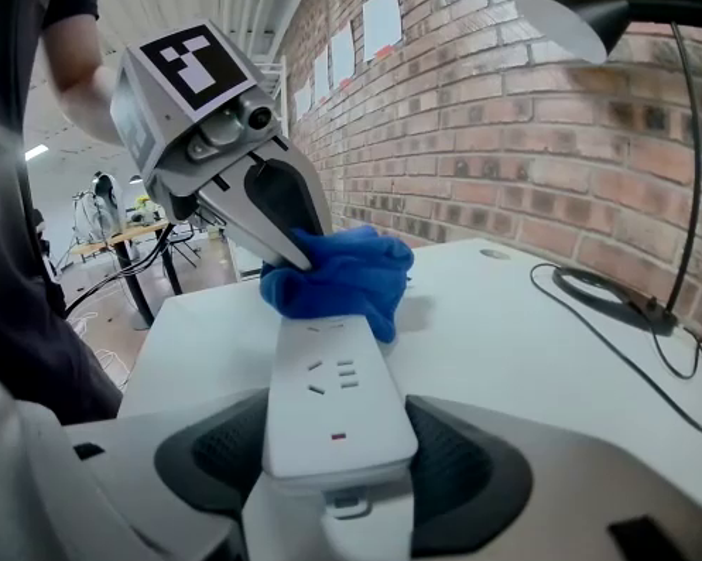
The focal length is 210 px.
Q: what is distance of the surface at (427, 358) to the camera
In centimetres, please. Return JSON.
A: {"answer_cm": 14.4}
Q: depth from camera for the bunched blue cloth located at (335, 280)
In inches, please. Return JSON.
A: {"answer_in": 5.9}
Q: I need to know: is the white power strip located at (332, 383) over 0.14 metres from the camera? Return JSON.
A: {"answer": false}
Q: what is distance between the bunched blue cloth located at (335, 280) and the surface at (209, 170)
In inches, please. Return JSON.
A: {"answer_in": 4.4}
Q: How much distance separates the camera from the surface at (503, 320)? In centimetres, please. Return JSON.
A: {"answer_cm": 18.0}
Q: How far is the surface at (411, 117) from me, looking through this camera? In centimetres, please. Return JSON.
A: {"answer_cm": 53.2}
